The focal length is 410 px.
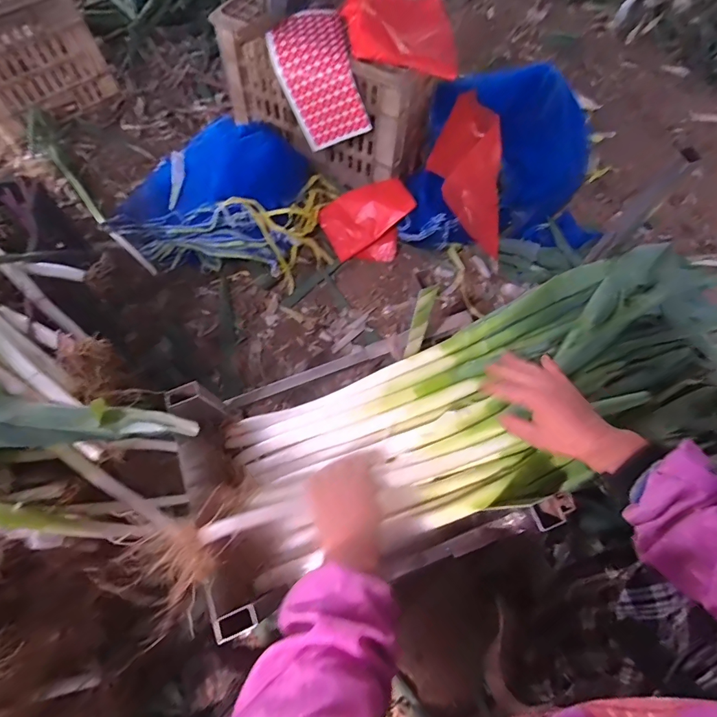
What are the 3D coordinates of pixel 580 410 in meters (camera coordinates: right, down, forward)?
(0.244, 0.058, 0.457)

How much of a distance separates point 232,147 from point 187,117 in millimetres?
318

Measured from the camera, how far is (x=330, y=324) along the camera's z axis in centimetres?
93.7

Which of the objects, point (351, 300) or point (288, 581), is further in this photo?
point (351, 300)

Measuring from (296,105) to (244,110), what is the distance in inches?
8.49

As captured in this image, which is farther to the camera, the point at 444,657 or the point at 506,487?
the point at 444,657

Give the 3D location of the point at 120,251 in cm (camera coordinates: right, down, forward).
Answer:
(-57.8, -25.9, 99.9)

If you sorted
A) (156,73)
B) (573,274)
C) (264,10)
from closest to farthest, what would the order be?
(573,274) < (264,10) < (156,73)

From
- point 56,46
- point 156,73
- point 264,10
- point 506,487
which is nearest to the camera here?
point 506,487

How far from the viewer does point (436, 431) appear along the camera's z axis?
58.9 centimetres

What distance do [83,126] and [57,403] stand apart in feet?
3.152

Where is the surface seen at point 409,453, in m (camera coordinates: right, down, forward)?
(0.072, 0.133, 0.583)

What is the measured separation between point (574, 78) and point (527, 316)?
1.294 meters

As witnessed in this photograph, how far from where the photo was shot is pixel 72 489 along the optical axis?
0.582 metres

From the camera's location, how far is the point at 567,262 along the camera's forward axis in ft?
2.999

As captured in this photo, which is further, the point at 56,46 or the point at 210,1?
the point at 210,1

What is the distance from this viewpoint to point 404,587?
759mm

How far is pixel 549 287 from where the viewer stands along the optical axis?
0.677 meters

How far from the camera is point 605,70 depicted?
1520 millimetres

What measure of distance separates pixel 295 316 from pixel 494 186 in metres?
0.539

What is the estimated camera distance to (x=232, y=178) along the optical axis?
3.219ft

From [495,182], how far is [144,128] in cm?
98.2

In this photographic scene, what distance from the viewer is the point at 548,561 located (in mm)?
743
